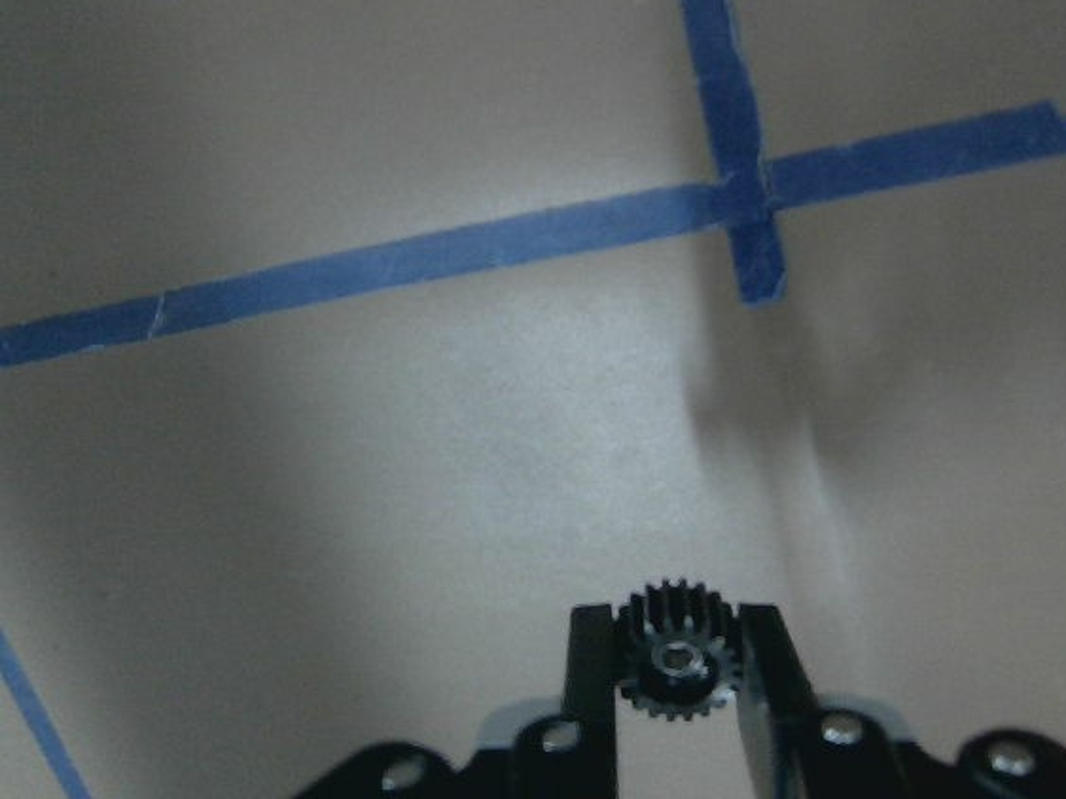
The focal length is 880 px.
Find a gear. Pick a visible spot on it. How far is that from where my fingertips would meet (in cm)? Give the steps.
Where the fingertips would meet: at (676, 667), depth ≈ 16.0 cm
Gear: at (675, 627), depth ≈ 15.6 cm
Ahead = object depth - fingertip depth = 15.6 - 16.0 = -0.4 cm
Right of the fingertips ≈ -0.1 cm
Down from the fingertips ≈ -0.8 cm
Distance = √(ahead² + right² + down²) = √((-0.4)² + (-0.1)² + (-0.8)²) = 0.9 cm
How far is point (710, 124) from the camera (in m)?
0.165
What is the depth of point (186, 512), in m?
0.224
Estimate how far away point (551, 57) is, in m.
0.167
